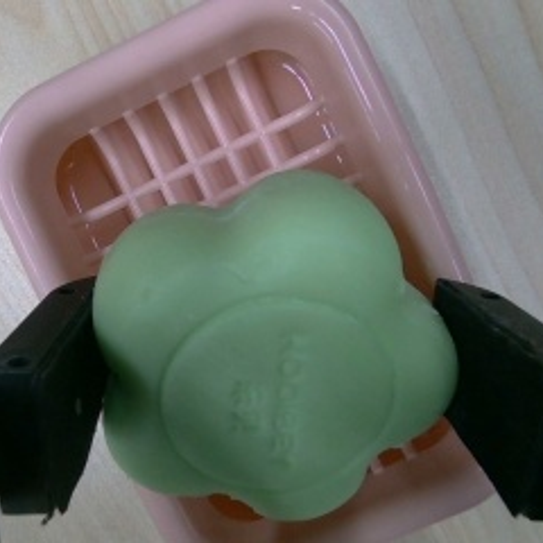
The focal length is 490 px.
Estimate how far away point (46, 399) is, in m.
0.065
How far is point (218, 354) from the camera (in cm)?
6.5
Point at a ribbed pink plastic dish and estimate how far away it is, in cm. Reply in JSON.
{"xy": [240, 96], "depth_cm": 11.3}
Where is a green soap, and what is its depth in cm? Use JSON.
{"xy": [277, 345], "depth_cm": 6.4}
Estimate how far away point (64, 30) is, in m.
0.132
